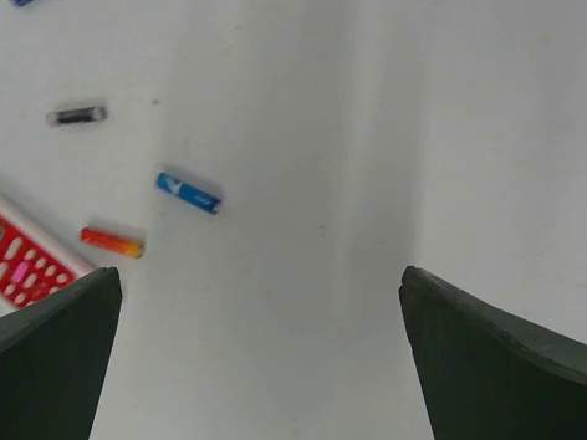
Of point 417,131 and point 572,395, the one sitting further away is point 417,131.
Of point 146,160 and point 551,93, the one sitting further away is point 146,160.
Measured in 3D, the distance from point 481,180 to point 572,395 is 20.8 cm.
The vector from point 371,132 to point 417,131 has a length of 2.5 cm.
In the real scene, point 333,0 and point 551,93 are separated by 13.2 cm, point to point.
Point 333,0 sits 29.1 cm from the camera.
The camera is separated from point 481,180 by 26.3 cm.
